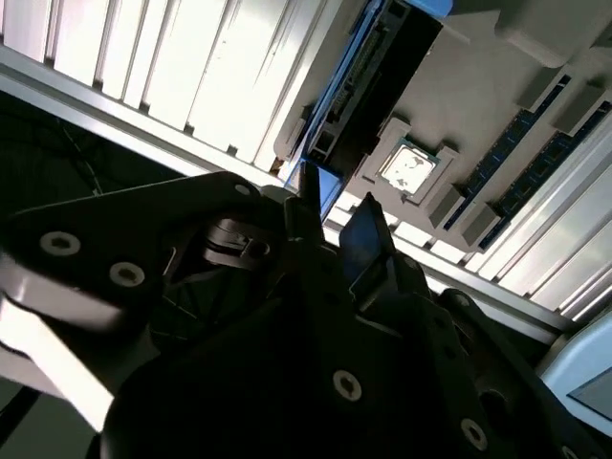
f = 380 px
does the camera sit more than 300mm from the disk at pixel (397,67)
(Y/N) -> N
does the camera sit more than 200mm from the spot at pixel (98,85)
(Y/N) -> Y
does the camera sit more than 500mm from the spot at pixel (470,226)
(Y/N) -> N
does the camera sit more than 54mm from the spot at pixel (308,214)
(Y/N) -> Y
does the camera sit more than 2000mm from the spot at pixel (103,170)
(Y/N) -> N
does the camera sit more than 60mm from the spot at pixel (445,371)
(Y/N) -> Y
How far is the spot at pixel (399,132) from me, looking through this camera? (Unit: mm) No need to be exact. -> 289mm
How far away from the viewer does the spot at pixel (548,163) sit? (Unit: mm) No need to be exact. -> 283mm
